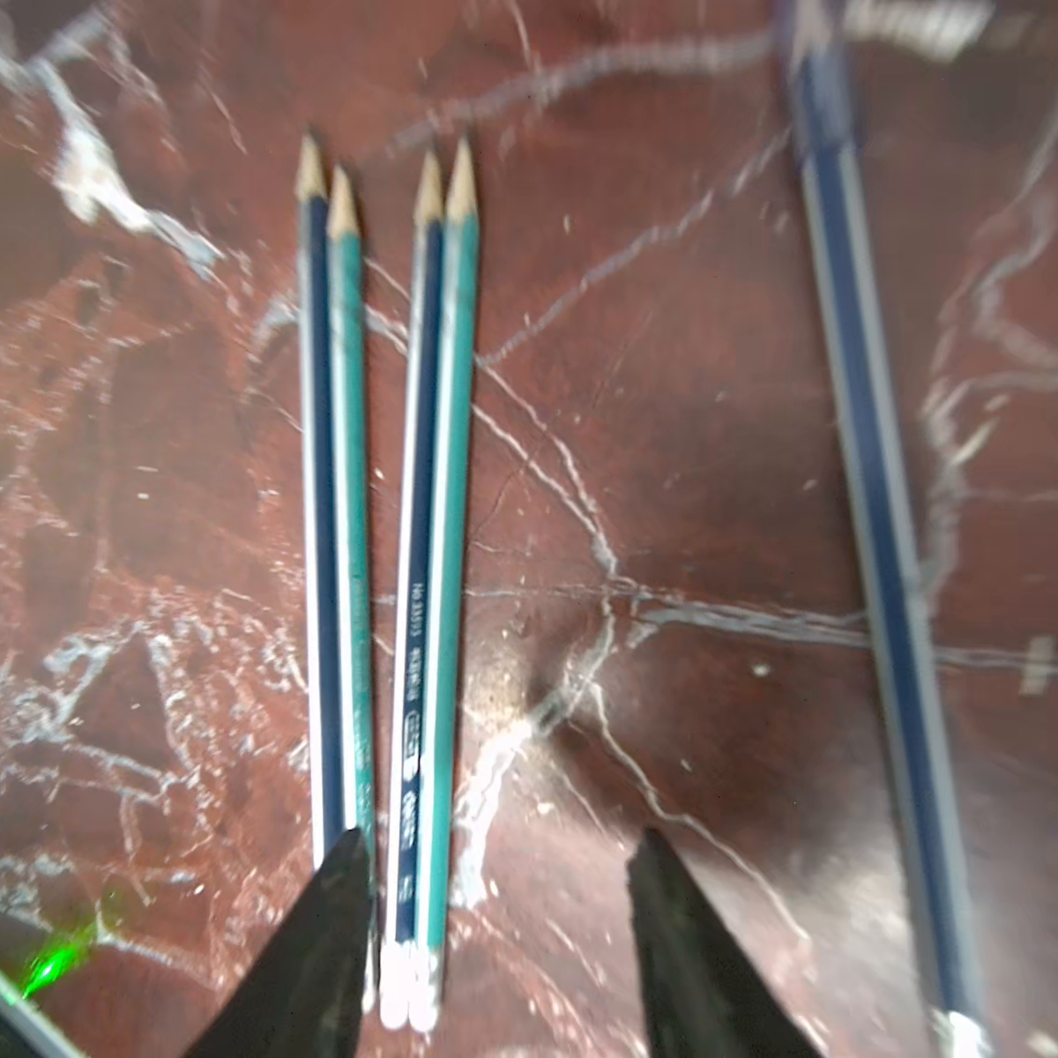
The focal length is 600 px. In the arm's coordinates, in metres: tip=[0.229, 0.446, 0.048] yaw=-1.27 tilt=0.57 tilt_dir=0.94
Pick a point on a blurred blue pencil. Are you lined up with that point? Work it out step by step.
Blurred blue pencil: at (874, 503)
Where the gripper would land: (558, 771)
Gap right in the image ≈ 0.057 m
Gap up in the image ≈ 0.055 m
Image right, in the arm's axes = (cos(yaw), sin(yaw)) = (cos(-1.27), sin(-1.27)) = (0.296, -0.955)
Image up, in the arm's axes = (-sin(yaw), cos(yaw)) = (0.955, 0.296)
Move = gap right · image right + gap up · image up = 0.057 · (0.296, -0.955) + 0.055 · (0.955, 0.296) = (0.069, -0.038) m
Goal = tip + move = (0.229, 0.446) + (0.069, -0.038) = (0.298, 0.408) m
Length of the move = √(0.069² + (-0.038)²) = 0.079 m
Lined up (within 0.02 m)? 0.079 ≥ 0.02, so no
